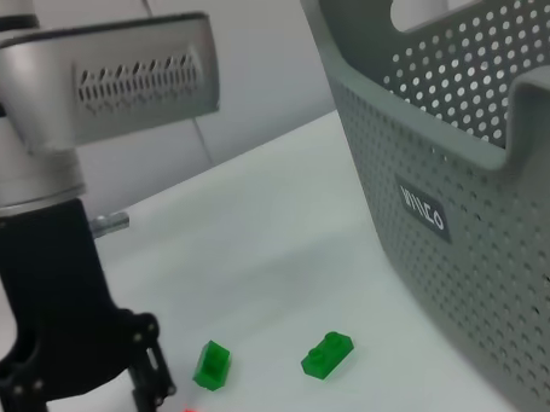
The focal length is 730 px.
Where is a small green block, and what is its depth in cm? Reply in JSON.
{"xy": [334, 349], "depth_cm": 44.9}
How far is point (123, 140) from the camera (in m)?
0.773
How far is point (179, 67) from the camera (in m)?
0.295
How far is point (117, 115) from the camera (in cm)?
28.7
